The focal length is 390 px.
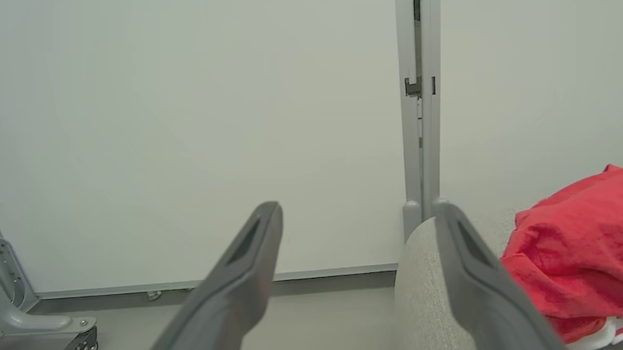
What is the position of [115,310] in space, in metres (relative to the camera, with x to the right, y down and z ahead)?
(-0.496, 0.345, 1.008)

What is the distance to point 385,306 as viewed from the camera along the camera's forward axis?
2.813 ft

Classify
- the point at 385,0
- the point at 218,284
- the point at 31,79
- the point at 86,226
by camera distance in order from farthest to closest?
the point at 86,226, the point at 31,79, the point at 385,0, the point at 218,284

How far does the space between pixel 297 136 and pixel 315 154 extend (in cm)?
5.4

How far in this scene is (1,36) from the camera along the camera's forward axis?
0.774 metres

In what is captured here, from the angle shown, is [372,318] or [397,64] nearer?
[397,64]

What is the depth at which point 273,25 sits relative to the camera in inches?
28.72

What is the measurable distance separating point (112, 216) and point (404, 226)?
65.2cm

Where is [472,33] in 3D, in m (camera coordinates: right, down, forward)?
(0.301, -0.265, 0.699)

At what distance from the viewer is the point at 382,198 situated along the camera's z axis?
829 mm

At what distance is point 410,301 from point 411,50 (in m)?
0.482

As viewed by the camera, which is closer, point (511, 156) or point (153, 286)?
point (511, 156)

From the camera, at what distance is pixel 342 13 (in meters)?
0.712

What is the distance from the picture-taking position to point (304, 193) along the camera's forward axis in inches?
33.08

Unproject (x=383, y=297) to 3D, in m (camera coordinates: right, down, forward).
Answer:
(0.170, 0.288, 0.889)

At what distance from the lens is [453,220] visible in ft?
0.318

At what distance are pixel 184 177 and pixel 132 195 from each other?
0.128 m

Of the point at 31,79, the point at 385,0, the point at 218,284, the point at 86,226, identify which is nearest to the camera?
the point at 218,284

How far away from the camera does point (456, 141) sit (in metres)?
0.769

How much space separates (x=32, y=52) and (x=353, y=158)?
0.661 meters

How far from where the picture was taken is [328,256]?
0.889 meters

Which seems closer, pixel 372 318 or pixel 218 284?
pixel 218 284

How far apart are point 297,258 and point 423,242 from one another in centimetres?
44.8
